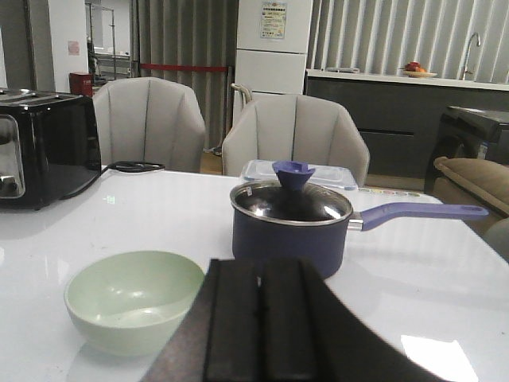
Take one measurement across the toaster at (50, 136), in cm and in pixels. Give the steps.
Actual size ~ 21.1 cm
Endpoints: (50, 92), (50, 202)
Size in the image = 202 - 92 = 110 px
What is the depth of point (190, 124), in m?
1.349
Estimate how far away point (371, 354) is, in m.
0.073
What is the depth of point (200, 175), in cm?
90.7
